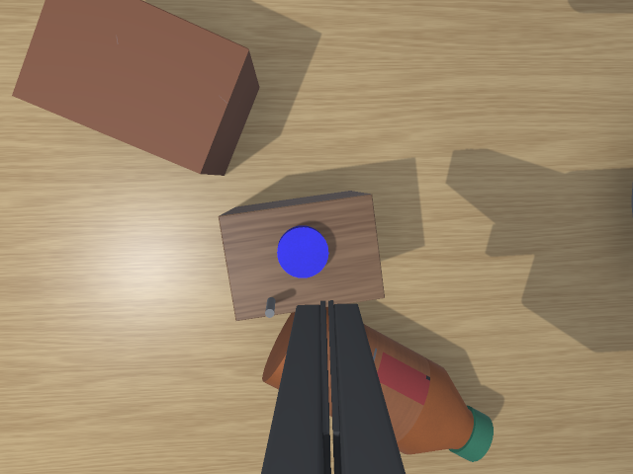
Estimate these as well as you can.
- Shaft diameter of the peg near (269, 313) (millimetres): 4 millimetres
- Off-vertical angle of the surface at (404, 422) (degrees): 84°
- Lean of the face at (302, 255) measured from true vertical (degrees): 90°
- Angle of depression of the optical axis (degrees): 82°
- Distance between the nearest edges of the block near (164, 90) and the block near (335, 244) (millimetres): 21 millimetres
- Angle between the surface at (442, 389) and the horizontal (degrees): 49°
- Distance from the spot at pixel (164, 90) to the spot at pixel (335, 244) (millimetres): 103 millimetres
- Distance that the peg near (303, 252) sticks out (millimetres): 9 millimetres
